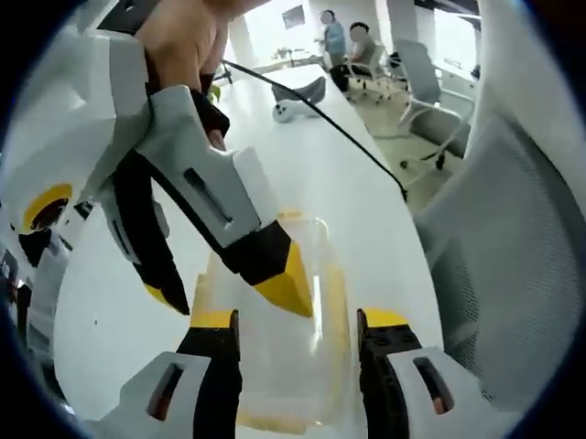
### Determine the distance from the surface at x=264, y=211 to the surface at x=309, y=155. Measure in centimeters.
30.1 centimeters

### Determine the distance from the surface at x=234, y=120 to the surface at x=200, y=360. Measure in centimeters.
68.3 centimeters

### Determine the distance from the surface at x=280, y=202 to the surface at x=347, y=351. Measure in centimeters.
21.8 centimeters

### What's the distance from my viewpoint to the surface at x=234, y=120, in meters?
0.579 meters

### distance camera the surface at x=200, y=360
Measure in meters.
0.052 meters

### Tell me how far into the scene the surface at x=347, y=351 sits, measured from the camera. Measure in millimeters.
152 millimeters

